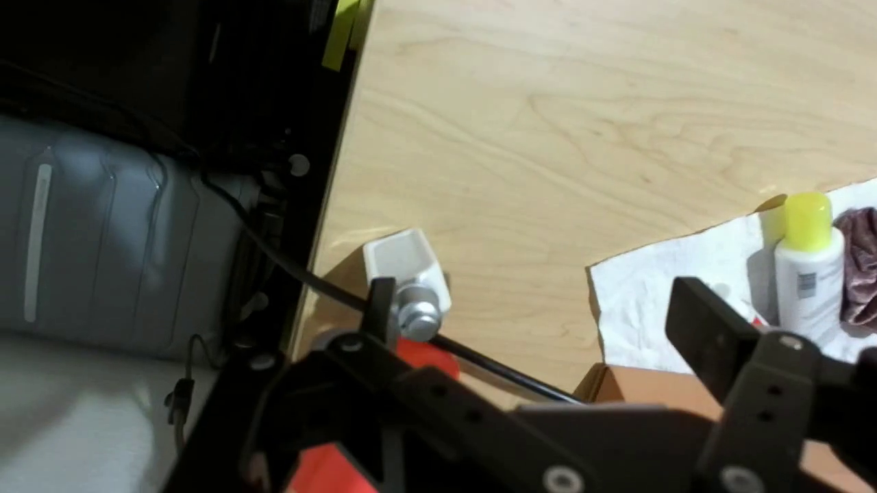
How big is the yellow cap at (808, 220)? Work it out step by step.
True span ≈ 3.3 cm
Endpoints: (808, 192), (808, 251)
Span in pixels = 251 - 192 = 59 px
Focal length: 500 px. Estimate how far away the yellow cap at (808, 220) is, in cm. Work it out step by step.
Depth = focal length × true span / span in pixels = 500 × 3.3 / 59 = 28.0 cm
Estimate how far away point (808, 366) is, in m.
0.106
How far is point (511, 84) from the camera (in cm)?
24.1
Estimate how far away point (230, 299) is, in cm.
84.8
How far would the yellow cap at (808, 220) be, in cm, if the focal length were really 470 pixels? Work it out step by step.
Depth = focal length × true span / span in pixels = 470 × 3.3 / 59 = 26.3 cm
